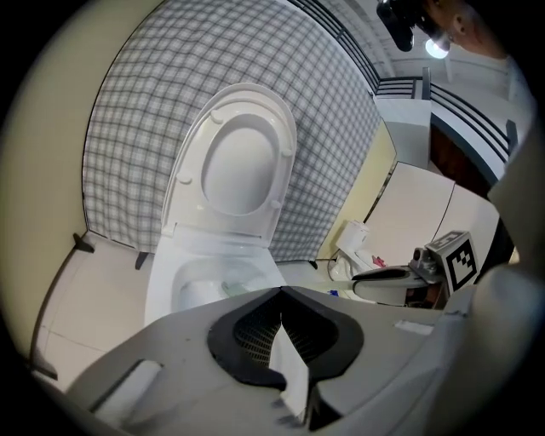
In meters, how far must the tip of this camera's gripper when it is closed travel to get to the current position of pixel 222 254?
0.313

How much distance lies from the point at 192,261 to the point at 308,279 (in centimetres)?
106.7

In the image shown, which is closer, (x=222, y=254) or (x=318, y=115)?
(x=222, y=254)

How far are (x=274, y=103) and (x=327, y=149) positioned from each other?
55.2 centimetres

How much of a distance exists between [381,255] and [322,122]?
1.684 metres

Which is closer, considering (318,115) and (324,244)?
(318,115)

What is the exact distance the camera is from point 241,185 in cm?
43.4

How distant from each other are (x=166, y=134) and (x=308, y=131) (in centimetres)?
72.9

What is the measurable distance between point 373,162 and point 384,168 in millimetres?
356

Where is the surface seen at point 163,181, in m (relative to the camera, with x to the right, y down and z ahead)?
(-0.523, -0.175, 0.485)

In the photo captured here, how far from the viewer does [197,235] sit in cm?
35.7

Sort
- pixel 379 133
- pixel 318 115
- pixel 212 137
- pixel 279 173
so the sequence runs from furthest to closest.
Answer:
pixel 379 133 → pixel 318 115 → pixel 279 173 → pixel 212 137

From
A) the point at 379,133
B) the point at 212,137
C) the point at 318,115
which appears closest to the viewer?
the point at 212,137

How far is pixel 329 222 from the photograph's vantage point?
1178 mm

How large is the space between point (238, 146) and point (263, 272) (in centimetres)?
42.0

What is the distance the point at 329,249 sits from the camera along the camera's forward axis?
142.8cm

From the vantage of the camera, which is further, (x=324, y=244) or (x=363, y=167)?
(x=324, y=244)

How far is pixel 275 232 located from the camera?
895 mm

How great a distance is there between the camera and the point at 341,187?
1.017m

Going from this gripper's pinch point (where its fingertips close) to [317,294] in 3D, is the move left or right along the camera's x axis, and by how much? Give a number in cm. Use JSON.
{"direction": "right", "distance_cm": 2.7}

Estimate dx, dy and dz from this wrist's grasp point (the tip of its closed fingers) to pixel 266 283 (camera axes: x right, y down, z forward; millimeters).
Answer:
(-32, 149, 264)

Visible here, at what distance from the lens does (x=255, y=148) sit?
412 mm

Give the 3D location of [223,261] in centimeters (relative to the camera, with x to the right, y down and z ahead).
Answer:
(-15.7, 13.4, 37.5)

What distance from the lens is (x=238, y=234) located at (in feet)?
1.448

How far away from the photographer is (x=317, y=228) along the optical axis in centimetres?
111.9

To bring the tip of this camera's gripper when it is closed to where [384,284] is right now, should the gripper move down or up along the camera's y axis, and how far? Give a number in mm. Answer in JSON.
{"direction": "down", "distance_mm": 37}

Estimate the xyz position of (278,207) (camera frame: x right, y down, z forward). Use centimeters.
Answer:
(1.5, -4.2, 46.4)
